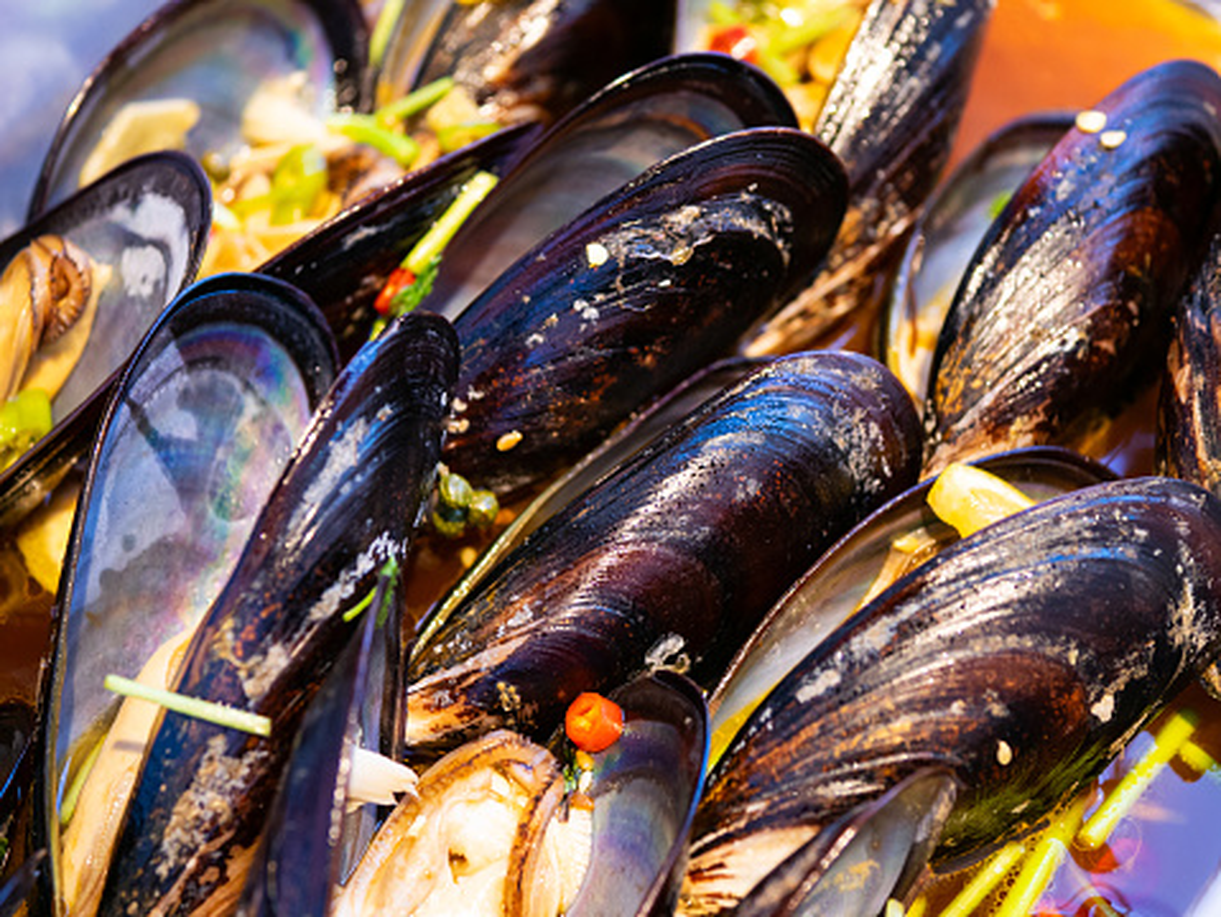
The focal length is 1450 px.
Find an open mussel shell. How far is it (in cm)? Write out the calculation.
Pixel: (669, 548)
Opposite edges: (409, 732), (898, 390)
Apparent size = √((898 − 409)² + (732 − 390)²) = 597 px
Real size ≈ 6.5 cm
Distance = focal length × real size ÷ apparent size = 1450 × 6.5 ÷ 597 = 15.8 cm
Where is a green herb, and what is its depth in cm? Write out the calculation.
Pixel: (192, 706)
Opposite edges: (105, 681), (268, 729)
Apparent size = √((268 − 105)² + (729 − 681)²) = 170 px
Real size ≈ 1.5 cm
Distance = focal length × real size ÷ apparent size = 1450 × 1.5 ÷ 170 = 12.8 cm
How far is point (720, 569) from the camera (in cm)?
15.7
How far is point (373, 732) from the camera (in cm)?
14.1
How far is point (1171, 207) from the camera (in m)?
0.18
